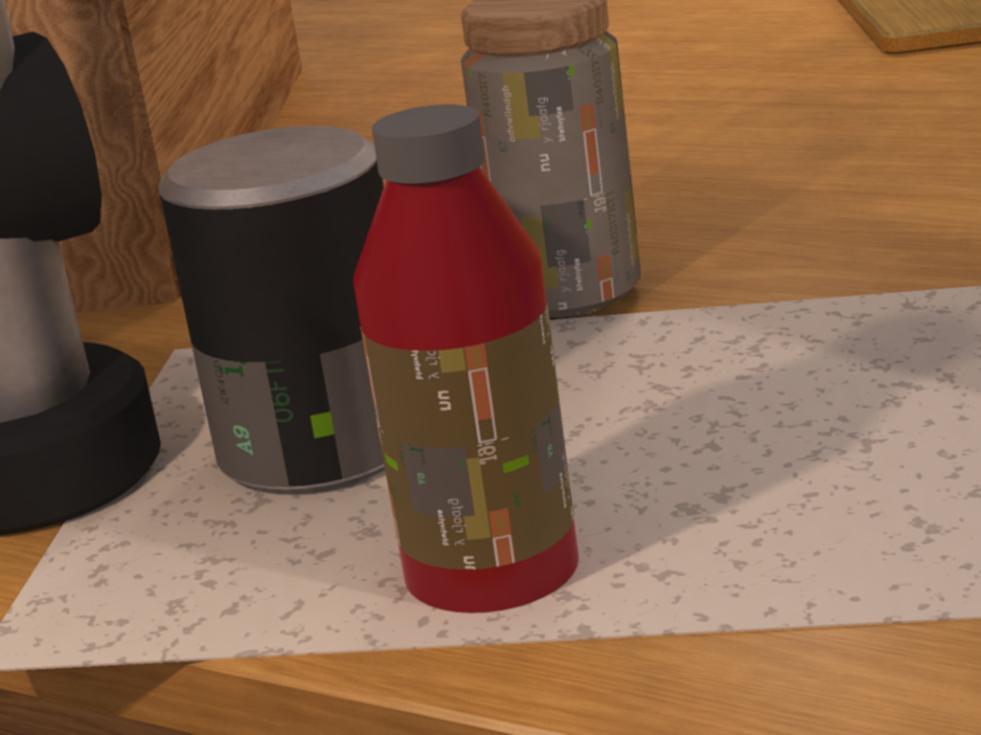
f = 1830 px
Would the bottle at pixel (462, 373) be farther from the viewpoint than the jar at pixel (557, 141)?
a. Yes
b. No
b
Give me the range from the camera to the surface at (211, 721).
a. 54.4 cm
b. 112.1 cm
a
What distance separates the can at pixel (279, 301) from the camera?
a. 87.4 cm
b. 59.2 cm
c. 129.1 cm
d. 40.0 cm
b
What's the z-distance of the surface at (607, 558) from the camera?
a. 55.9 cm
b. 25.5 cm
a
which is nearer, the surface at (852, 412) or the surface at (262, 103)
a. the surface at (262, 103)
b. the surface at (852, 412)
b
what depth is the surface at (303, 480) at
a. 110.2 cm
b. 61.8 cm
b
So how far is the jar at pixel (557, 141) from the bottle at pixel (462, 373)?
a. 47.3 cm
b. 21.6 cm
b
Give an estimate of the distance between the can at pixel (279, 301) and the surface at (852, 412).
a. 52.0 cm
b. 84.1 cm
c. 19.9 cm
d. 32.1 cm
c
